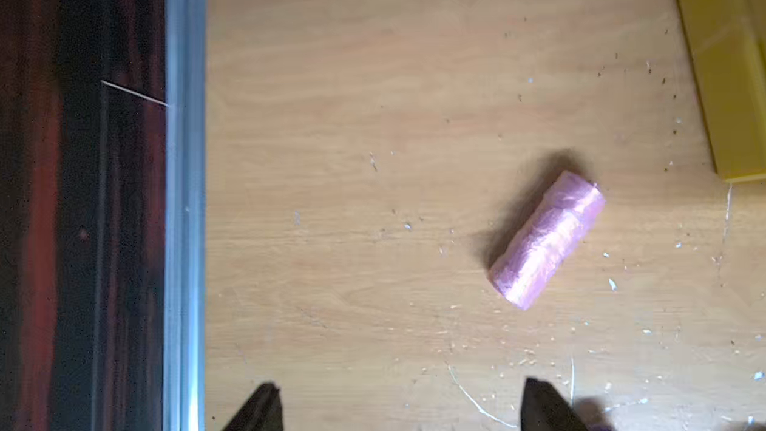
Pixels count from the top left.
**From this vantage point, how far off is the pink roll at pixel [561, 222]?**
289mm

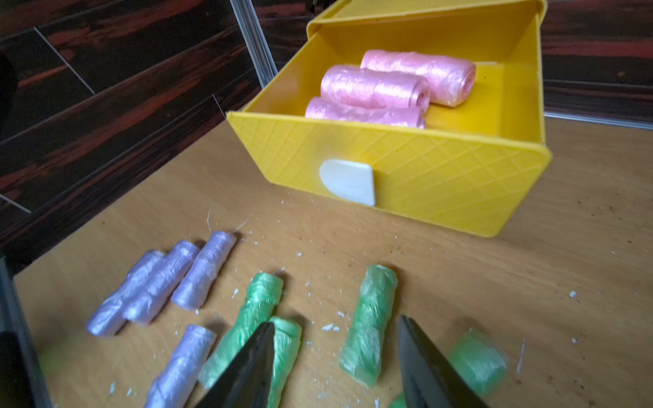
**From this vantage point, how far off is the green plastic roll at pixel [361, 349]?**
212mm

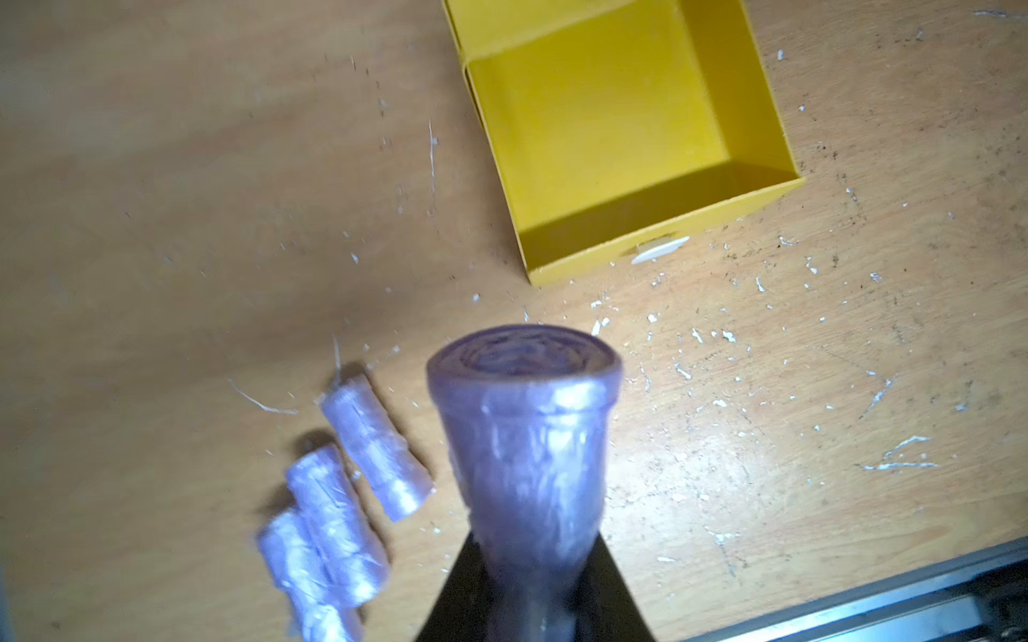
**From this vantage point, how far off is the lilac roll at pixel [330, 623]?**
261mm

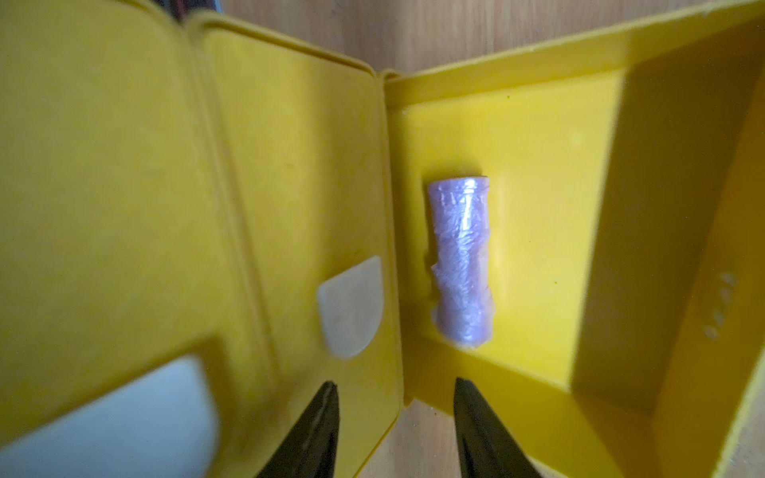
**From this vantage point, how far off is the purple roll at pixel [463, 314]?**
167mm

